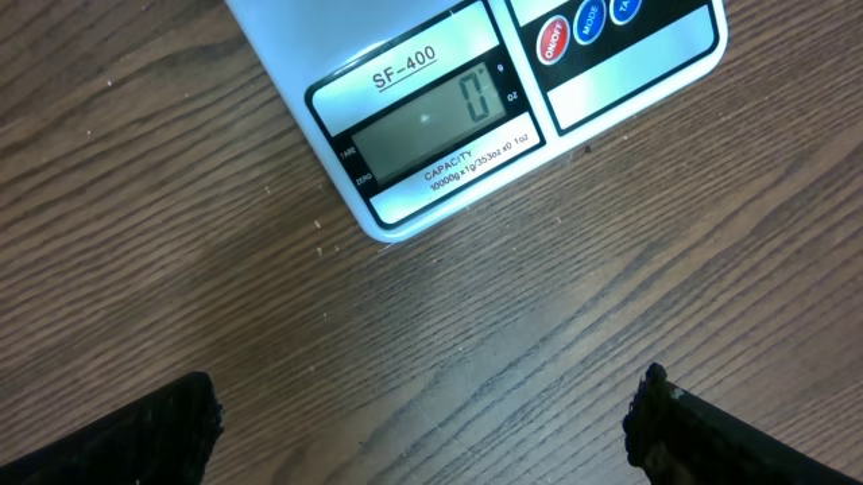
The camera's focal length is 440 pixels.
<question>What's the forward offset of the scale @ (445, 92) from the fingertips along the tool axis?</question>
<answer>3.3 inches</answer>
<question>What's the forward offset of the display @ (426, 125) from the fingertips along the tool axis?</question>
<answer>3.2 inches</answer>
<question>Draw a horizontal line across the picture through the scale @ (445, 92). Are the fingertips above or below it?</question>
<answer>below</answer>
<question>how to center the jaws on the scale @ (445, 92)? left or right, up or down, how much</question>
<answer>0.2 inches to the right, 2.1 inches up</answer>
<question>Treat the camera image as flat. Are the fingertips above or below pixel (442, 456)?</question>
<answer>above</answer>
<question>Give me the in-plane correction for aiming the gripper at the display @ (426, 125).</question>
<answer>0.1 inches to the left, 1.7 inches up</answer>
